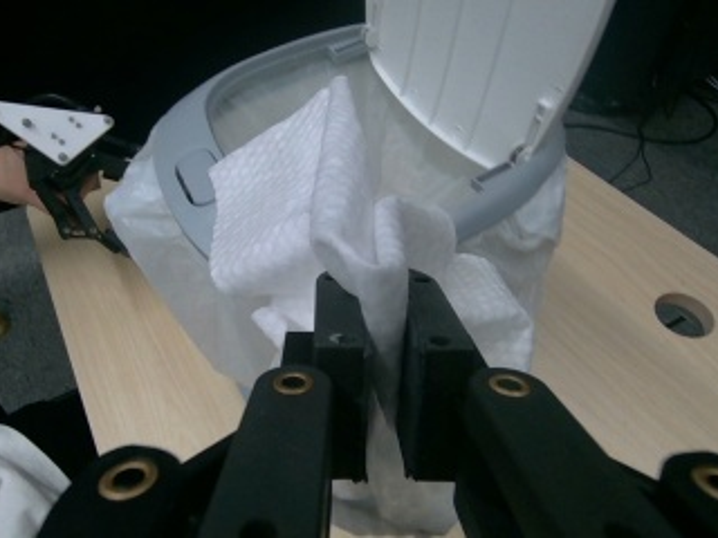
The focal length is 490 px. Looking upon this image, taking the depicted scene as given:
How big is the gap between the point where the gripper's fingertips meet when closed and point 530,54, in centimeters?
17.2

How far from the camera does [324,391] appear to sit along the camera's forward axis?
0.224 ft

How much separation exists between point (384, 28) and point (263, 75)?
0.273 feet

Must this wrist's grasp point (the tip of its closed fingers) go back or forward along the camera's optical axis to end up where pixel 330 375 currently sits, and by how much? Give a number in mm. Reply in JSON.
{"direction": "back", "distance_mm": 37}

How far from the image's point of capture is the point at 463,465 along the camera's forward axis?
3.02 inches

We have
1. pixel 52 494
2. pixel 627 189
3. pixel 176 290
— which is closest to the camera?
pixel 176 290

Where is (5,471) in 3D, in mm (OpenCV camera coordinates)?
(-341, 196, 442)

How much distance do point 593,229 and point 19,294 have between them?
142.5 centimetres

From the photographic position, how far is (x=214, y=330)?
0.906ft

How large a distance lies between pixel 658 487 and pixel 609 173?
160.5 cm

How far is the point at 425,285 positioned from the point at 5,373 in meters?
1.41

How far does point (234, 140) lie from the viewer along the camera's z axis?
31.1 centimetres

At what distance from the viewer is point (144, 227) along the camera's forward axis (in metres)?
0.25

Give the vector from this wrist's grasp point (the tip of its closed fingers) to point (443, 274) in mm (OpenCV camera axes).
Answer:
(23, -5, 24)

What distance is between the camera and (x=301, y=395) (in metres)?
0.07

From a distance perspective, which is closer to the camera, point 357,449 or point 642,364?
point 357,449

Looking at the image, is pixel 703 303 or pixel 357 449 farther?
pixel 703 303

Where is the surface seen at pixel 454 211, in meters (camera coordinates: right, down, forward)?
(0.042, -0.026, 0.223)

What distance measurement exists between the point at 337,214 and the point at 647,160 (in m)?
1.68

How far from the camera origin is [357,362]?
76 mm

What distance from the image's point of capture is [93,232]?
442 millimetres

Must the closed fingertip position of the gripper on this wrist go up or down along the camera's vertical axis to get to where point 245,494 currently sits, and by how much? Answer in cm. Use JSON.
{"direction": "down", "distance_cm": 1.7}

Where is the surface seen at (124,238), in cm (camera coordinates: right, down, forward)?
(-12.6, -1.6, 25.2)

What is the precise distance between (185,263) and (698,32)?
1685 mm

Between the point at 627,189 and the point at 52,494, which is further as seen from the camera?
the point at 627,189

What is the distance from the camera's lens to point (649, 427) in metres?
0.41

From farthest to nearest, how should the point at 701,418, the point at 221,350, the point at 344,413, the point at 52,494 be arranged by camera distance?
the point at 52,494, the point at 701,418, the point at 221,350, the point at 344,413
